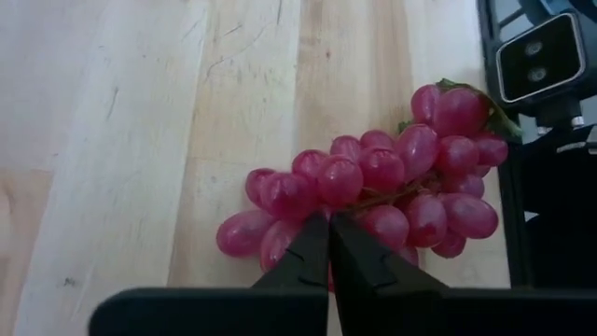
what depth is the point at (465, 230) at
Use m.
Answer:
~0.119 m
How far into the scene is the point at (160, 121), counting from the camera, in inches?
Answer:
~4.9 in
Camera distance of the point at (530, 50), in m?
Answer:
~0.183 m
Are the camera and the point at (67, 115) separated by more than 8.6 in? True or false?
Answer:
false
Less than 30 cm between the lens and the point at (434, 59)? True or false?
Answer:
true
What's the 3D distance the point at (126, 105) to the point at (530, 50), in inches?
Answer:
~8.9 in
